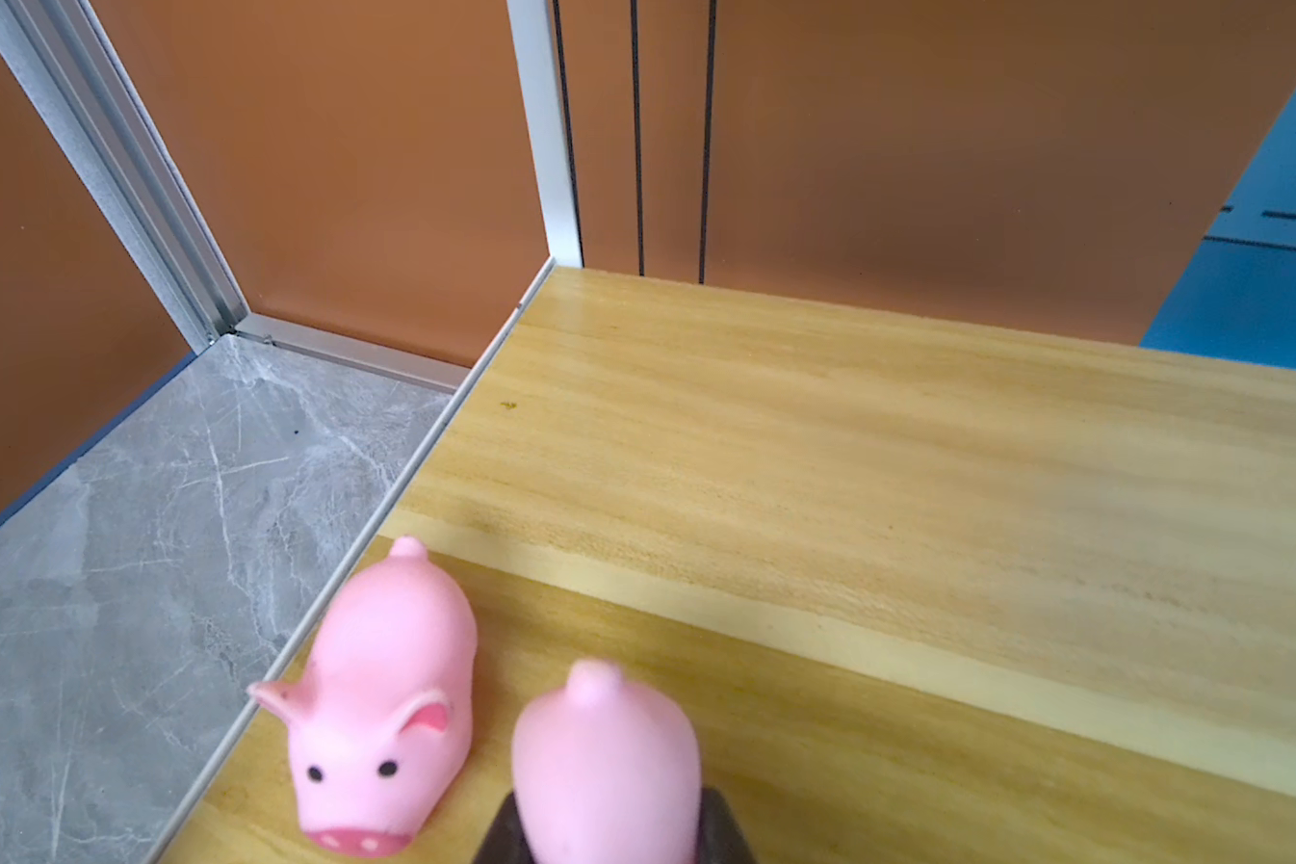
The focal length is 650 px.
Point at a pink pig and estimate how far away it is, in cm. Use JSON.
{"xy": [375, 712], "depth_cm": 10.5}
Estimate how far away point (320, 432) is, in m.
0.423
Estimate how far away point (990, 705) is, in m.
0.124
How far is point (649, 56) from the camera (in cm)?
29.3
